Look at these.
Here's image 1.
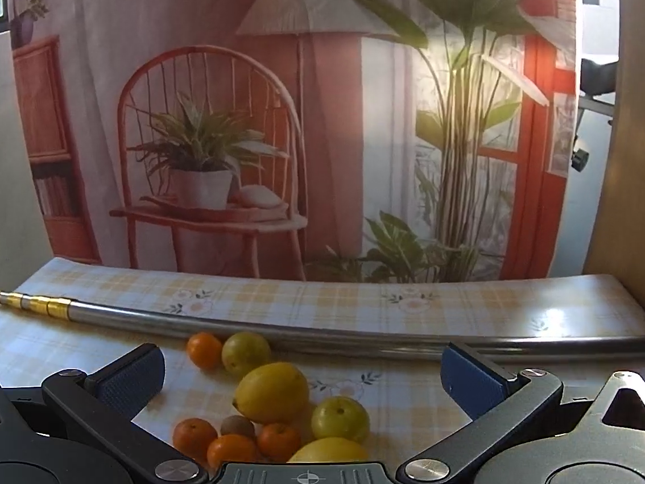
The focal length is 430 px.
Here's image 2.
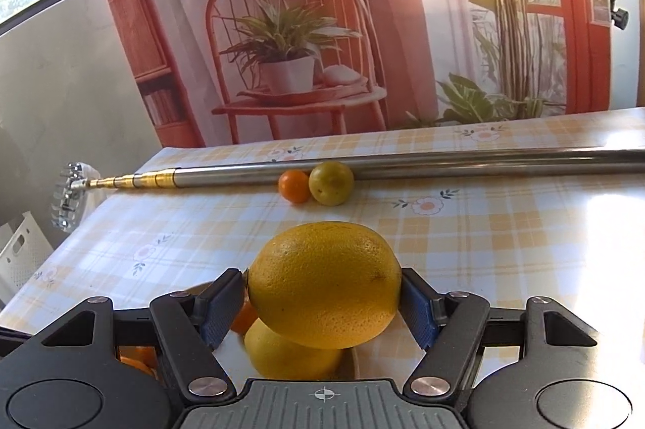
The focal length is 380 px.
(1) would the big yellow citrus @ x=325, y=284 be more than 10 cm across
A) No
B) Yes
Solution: A
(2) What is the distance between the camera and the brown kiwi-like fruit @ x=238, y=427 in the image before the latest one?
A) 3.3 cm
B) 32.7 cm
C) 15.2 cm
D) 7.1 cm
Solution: B
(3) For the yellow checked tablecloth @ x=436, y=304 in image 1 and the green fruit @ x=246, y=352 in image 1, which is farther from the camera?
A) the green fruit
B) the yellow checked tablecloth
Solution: B
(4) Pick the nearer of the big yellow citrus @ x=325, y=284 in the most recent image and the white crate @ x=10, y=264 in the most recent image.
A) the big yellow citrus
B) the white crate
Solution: A
